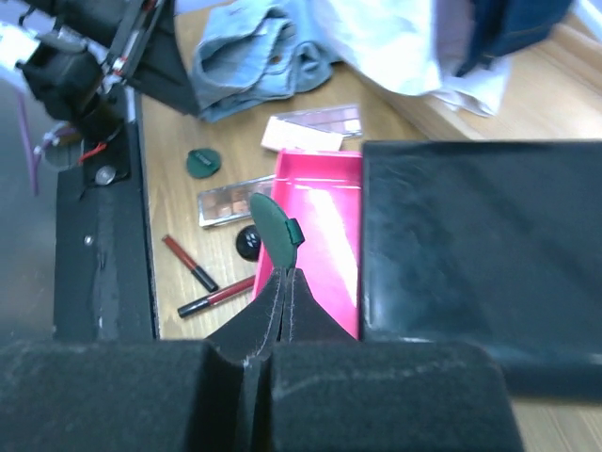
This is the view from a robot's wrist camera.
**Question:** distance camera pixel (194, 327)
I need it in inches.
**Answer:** Looks like 17.1 inches.

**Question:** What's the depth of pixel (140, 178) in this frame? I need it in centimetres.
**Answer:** Maybe 53.7 centimetres.

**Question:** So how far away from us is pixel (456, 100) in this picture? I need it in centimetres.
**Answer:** About 47.9 centimetres.

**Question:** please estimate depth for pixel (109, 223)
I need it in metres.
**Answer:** The depth is 0.508 metres.

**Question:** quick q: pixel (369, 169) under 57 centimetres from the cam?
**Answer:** Yep.

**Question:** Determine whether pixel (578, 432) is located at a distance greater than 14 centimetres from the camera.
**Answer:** Yep.

